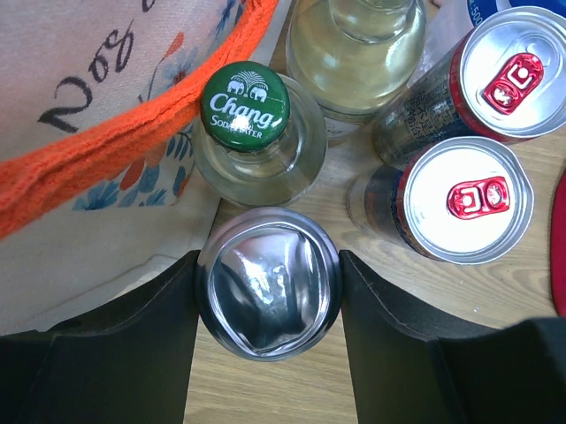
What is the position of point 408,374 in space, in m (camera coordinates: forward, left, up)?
(0.064, -0.023, -0.030)

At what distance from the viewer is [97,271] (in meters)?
0.16

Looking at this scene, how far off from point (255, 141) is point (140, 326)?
0.06m

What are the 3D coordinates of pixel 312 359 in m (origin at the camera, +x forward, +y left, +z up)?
(0.272, -0.021, -0.115)

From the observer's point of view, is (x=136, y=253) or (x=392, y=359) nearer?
(x=392, y=359)

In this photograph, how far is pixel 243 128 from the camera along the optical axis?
98mm

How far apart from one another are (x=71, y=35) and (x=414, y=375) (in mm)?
95

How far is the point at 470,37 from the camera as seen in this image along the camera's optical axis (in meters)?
0.13

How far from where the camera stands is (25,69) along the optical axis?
6.6 cm

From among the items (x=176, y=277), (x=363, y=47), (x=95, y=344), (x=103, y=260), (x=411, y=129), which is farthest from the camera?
(x=411, y=129)

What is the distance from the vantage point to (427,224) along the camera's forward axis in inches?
5.39

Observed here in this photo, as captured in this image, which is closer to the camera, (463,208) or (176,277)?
(176,277)

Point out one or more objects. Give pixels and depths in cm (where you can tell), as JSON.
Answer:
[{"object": "Chang soda water bottle", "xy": [252, 115]}, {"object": "silver-topped can", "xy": [268, 283], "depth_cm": 12.0}]

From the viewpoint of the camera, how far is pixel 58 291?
5.25 inches

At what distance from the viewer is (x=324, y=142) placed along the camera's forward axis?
0.15 m

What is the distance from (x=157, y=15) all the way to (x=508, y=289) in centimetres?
29.6

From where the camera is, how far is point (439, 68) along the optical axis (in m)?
0.15

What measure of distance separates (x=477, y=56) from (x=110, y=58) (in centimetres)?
13.0
